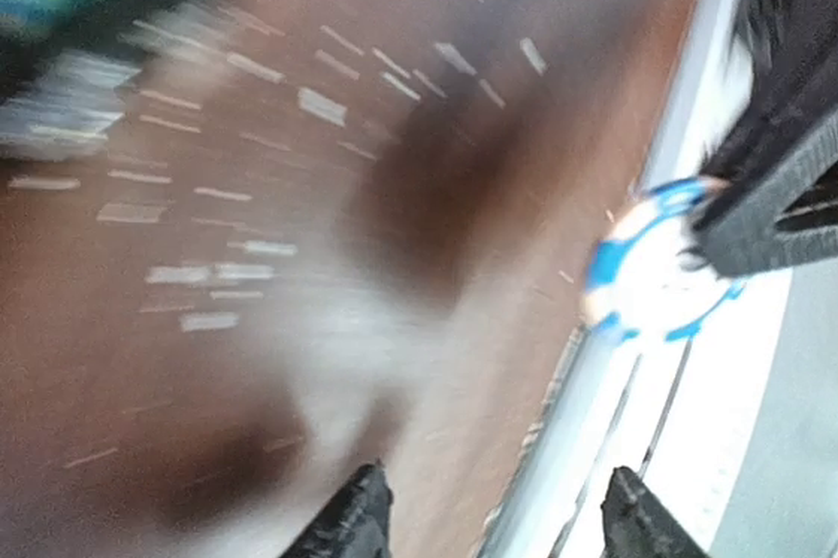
the blue-white poker chip seen at column 643, row 291 horizontal side vs hand	right
gripper-frame vertical shift to the blue-white poker chip seen at column 643, row 291	up: 3.6 centimeters
gripper approach offset of the blue-white poker chip seen at column 643, row 291	2.0 centimeters
